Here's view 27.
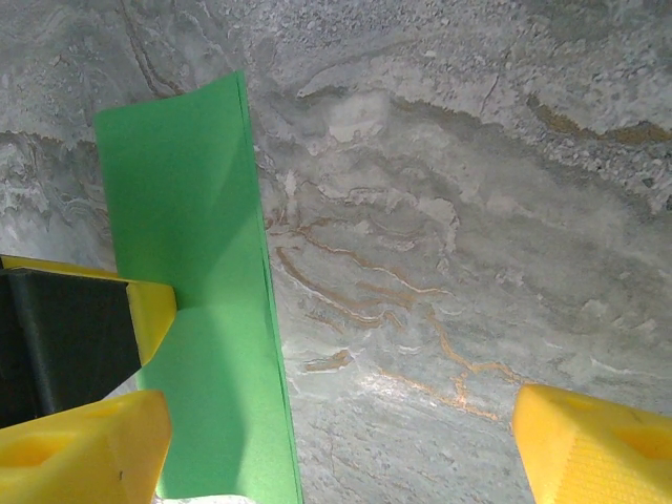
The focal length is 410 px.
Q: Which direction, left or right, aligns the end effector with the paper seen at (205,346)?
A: left
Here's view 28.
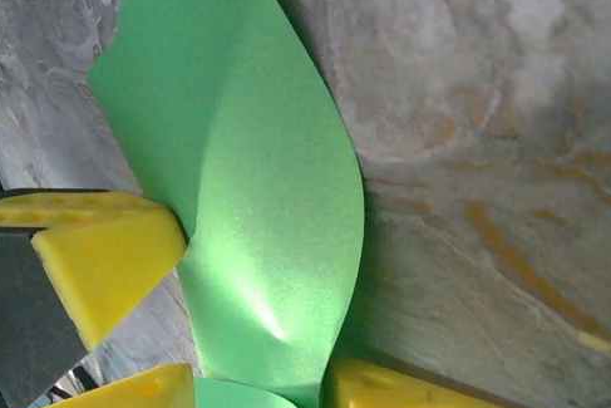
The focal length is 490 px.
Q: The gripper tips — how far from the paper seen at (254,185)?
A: 38 mm
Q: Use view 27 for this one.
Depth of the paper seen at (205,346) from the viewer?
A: 204 mm
